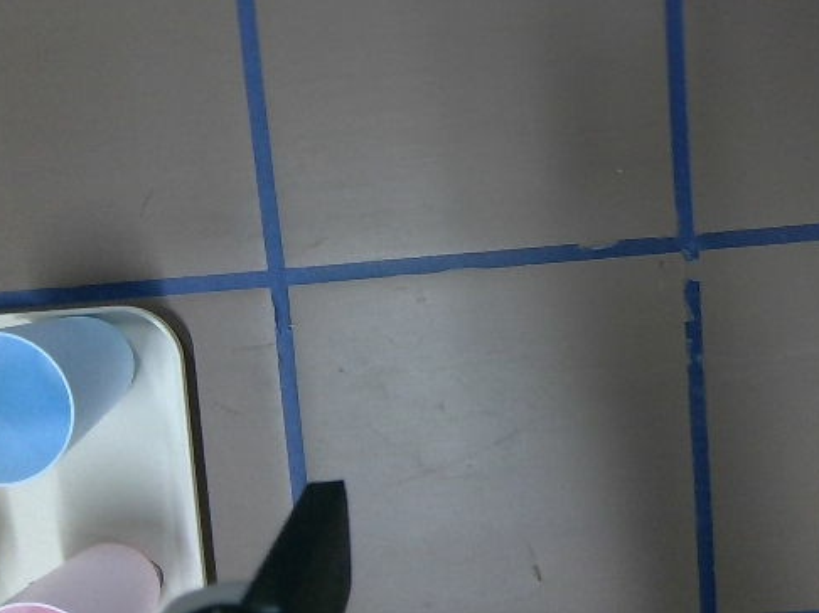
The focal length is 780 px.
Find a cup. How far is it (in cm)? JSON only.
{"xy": [29, 413], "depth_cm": 41.1}
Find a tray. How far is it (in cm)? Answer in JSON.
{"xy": [122, 487], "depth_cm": 46.4}
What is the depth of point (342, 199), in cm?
45.3
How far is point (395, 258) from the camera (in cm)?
45.6
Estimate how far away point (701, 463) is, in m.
0.471
